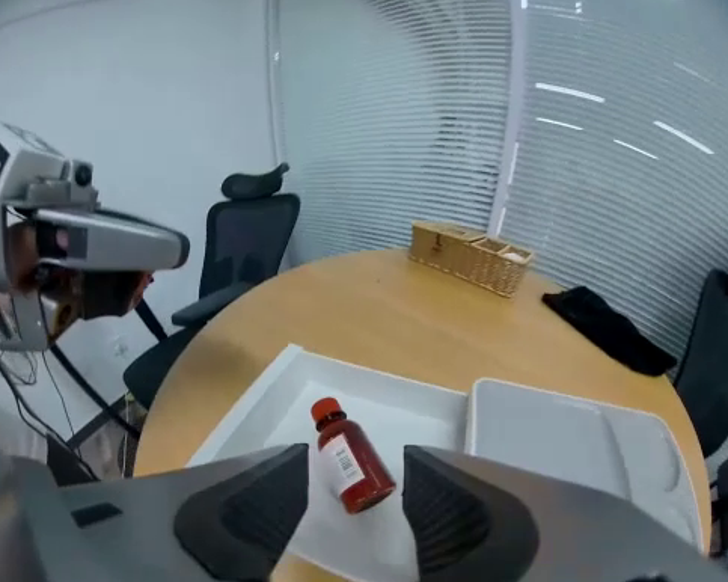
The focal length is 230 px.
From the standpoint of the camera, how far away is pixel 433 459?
76 millimetres

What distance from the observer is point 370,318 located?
15.54 inches

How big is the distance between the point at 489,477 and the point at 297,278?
21.16 inches

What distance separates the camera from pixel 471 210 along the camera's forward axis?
0.689 meters

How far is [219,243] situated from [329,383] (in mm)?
931

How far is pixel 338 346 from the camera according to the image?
0.334 m

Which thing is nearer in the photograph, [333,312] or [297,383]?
[297,383]

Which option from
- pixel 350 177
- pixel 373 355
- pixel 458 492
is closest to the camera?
pixel 458 492

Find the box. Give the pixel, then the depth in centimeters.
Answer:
(253, 395), 18.6 centimeters

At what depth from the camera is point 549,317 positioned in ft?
1.332

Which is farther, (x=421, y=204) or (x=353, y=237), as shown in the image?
(x=353, y=237)

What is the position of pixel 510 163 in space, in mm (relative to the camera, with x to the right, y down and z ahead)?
(405, -371, 553)

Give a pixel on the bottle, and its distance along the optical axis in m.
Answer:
(353, 468), 0.117 m

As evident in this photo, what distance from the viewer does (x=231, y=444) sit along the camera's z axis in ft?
0.491

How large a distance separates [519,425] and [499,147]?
719 mm

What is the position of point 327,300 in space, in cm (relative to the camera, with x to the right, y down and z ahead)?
(-7.2, 1.9, 44.9)

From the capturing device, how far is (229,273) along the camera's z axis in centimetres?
86.4

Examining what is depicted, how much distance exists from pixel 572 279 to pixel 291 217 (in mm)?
956

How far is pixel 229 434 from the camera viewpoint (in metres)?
0.151
